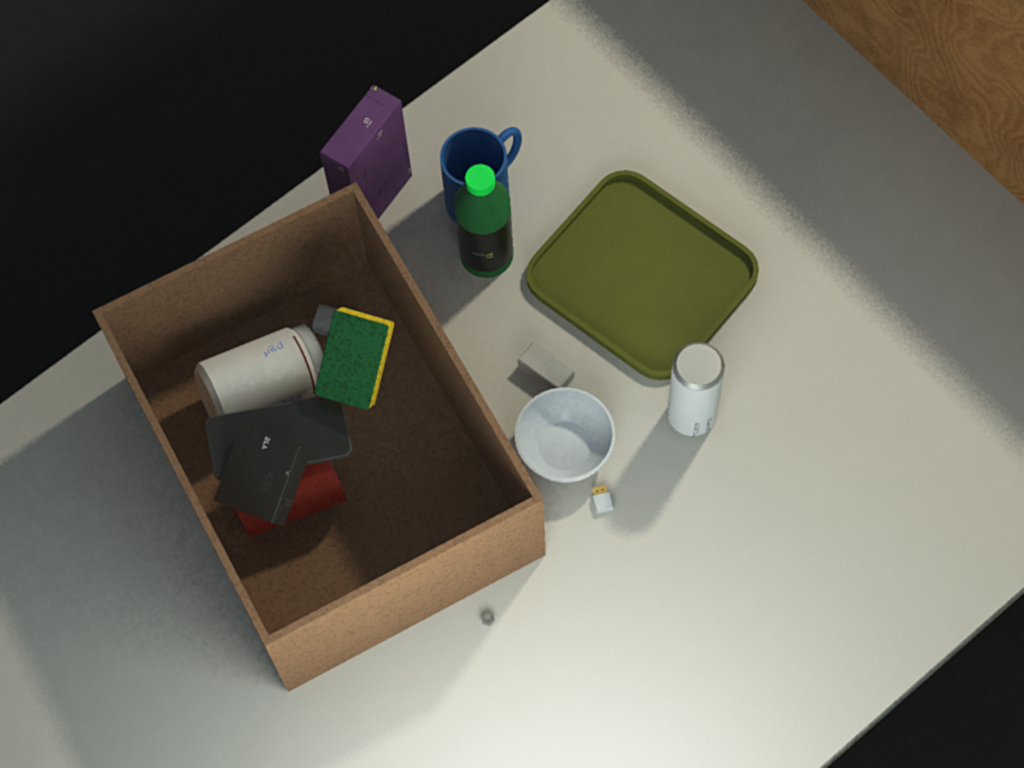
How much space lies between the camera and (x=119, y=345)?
215.4 centimetres

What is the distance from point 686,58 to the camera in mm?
2376

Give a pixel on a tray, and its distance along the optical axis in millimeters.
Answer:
(641, 273), 2266 millimeters

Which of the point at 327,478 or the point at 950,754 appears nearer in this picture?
the point at 327,478

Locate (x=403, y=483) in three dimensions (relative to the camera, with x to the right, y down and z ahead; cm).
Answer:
(-11.5, 10.5, 217.7)

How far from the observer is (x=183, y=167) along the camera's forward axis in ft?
8.445

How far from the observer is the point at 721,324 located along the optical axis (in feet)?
7.332

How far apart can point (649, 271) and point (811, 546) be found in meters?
0.357

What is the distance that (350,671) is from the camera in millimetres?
2102

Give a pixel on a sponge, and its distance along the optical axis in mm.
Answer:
(354, 358), 2076 mm

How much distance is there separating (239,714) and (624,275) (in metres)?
0.631

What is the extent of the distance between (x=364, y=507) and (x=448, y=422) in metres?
0.130

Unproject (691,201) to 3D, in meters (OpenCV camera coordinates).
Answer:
(0.201, -0.204, 2.303)

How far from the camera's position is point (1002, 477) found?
7.100 feet

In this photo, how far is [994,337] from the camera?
2227 millimetres

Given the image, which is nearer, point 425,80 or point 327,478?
point 327,478

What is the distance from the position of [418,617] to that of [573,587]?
164mm

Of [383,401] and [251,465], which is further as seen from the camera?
[383,401]

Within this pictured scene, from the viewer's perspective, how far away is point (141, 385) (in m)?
2.230
